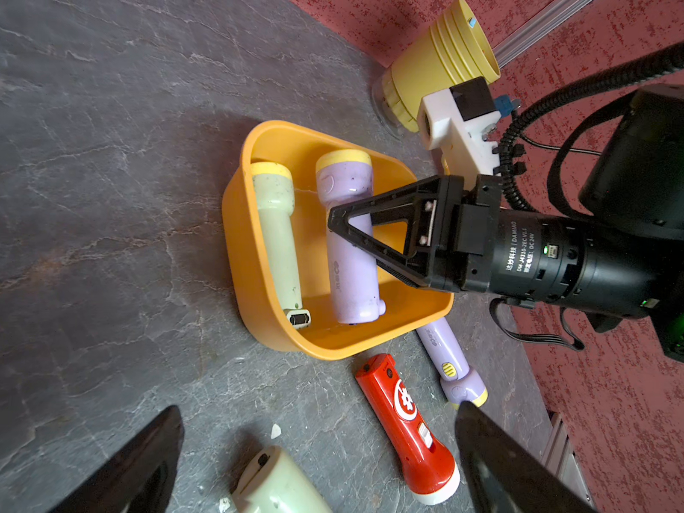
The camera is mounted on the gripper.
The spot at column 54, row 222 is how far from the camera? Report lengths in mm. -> Roughly 149 mm.
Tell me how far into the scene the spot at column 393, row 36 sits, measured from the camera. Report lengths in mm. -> Roughly 546 mm.
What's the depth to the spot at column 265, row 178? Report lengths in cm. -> Roughly 20.7 cm.
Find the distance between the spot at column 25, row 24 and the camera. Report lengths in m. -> Roughly 0.165 m.
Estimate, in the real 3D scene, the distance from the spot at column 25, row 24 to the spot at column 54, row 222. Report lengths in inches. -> Roughly 5.0 in.
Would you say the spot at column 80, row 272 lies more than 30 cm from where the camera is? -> No.
